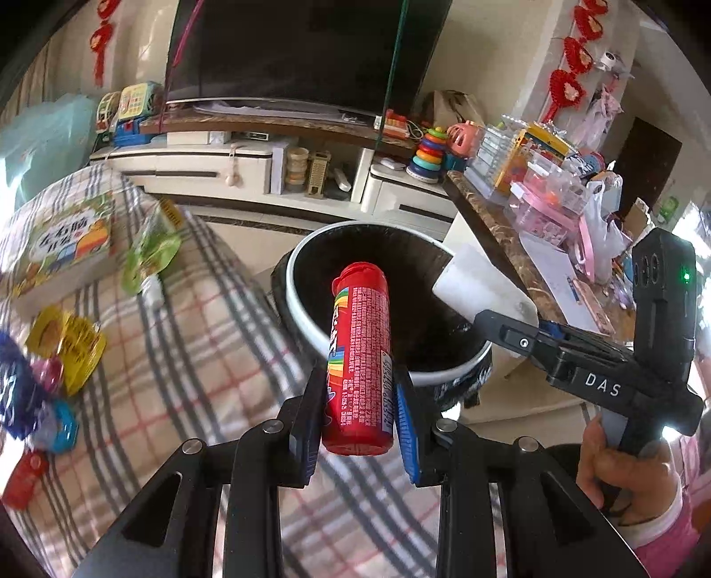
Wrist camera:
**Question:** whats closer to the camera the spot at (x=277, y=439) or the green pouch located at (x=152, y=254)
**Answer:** spot at (x=277, y=439)

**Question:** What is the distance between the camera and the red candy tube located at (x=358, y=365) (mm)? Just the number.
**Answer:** 102

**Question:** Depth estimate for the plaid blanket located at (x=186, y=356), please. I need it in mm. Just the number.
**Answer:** 172

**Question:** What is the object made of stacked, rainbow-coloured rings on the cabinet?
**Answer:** A ring-stacking toy

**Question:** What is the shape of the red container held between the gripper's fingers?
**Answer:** The red container is cylindrical.

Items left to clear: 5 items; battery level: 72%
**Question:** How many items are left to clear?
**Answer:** There are 5 items left to clear.

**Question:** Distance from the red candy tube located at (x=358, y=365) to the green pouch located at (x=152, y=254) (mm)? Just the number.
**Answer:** 225

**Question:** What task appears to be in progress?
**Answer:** Putting items into a bin

